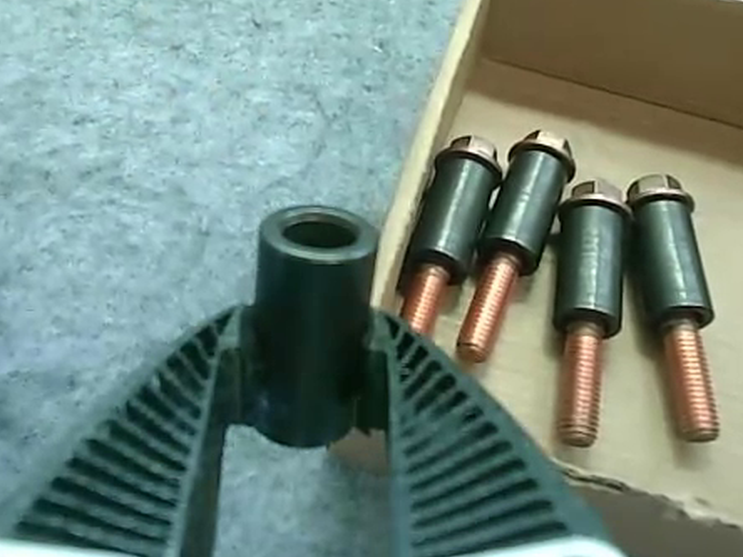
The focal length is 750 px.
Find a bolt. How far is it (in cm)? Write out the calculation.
Pixel: (680, 310)
Edge pixels: (654, 176), (703, 441)
Span in the image = sqrt((703 - 654)^2 + (441 - 176)^2) = 269 px
Real span ≈ 7.4 cm
Depth = focal length * real span / span in the image = 750 * 7.4 / 269 = 20.6 cm
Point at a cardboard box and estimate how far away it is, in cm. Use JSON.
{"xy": [735, 97], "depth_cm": 25.2}
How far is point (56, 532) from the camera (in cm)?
7.8
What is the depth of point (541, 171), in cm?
22.1
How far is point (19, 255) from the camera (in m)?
0.211
